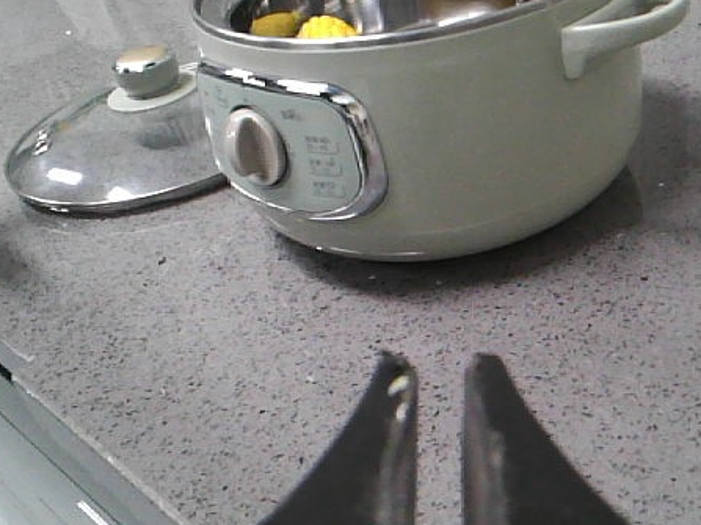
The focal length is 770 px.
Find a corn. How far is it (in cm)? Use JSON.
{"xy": [325, 25], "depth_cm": 48.2}
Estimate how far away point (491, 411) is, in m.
0.095
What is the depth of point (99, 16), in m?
0.891
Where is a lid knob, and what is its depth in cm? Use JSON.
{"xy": [146, 69], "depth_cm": 56.4}
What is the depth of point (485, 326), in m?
0.365
